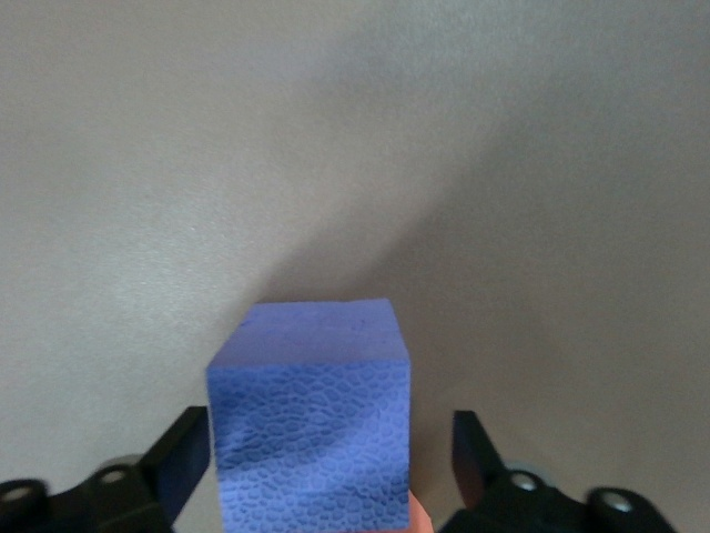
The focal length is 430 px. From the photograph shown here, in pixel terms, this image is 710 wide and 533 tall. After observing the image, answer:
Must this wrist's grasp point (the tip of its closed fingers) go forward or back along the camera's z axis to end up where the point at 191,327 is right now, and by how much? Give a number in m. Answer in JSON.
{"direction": "forward", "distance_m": 0.019}

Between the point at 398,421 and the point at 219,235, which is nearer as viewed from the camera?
the point at 398,421

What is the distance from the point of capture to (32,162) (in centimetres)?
16.7

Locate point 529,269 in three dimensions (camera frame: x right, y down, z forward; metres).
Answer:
(0.073, -0.001, 0.183)

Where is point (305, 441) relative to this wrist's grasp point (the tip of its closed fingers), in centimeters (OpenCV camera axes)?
(-0.5, -1.2, -3.7)

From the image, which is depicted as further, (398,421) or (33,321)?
(33,321)

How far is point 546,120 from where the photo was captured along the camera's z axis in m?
0.170

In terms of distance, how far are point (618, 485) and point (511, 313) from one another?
0.353ft

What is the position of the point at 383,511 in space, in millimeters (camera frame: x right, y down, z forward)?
(8, 74, 132)

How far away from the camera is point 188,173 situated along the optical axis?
0.557 ft

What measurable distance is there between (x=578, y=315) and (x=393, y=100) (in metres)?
0.122

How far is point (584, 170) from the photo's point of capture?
0.574 feet

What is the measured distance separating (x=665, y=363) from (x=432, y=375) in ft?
0.353

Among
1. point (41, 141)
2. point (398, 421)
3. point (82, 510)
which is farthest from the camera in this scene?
point (41, 141)

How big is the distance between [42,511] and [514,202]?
178 millimetres

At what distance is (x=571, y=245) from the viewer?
182 mm

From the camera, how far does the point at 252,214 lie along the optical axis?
174 millimetres

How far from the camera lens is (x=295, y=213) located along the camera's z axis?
6.87 inches

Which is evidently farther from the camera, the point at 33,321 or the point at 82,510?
the point at 33,321

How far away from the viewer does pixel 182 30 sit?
0.519ft

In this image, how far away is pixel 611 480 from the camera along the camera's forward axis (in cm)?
20.8

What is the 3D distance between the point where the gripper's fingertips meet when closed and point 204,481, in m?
0.081

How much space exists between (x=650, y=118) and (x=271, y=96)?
0.151 meters

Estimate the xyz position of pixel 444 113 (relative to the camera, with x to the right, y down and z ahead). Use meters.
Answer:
(0.034, -0.062, 0.168)

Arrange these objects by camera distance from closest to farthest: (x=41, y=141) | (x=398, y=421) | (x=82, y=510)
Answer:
(x=82, y=510) < (x=398, y=421) < (x=41, y=141)

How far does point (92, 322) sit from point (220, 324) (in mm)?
54

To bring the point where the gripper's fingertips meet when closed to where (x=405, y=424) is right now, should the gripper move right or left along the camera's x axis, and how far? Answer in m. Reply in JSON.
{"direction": "right", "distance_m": 0.024}
